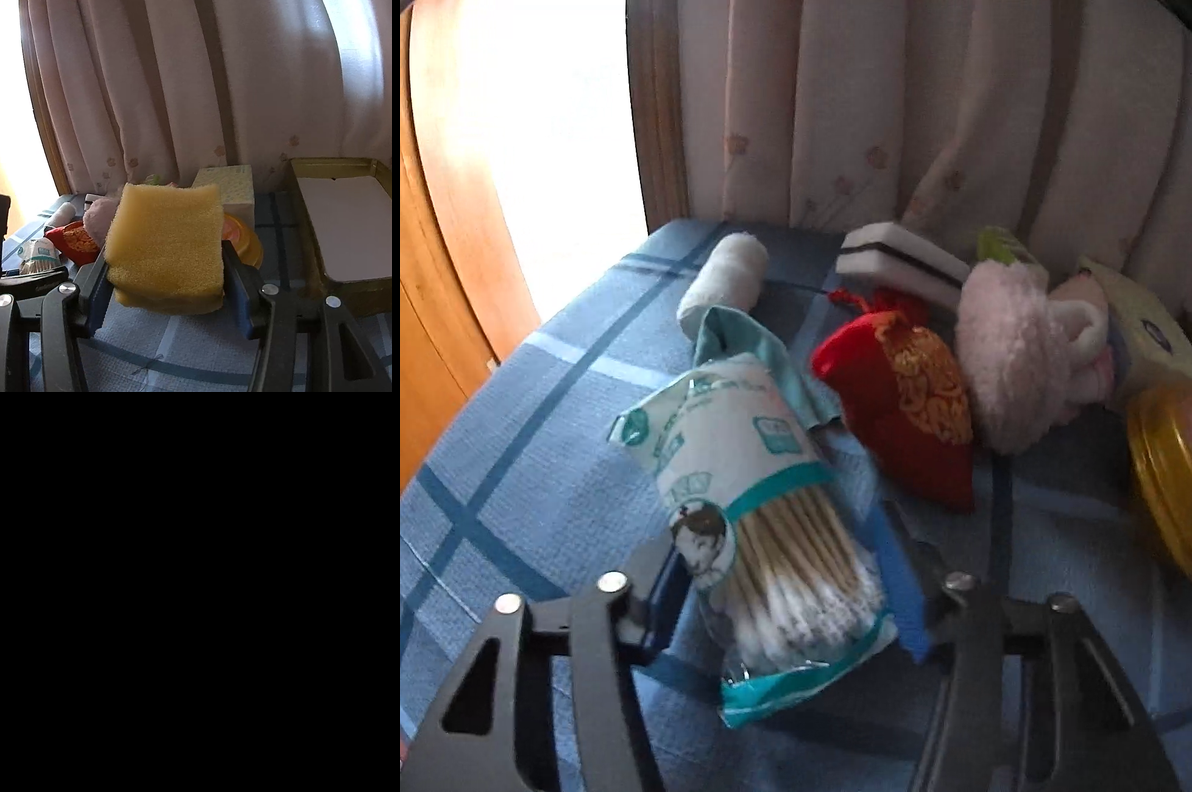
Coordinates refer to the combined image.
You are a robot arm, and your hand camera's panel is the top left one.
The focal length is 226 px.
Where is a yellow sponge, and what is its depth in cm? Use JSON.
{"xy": [165, 246], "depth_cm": 9.9}
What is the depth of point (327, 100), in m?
0.274
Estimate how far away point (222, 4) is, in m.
0.251
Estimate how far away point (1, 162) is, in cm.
102.9
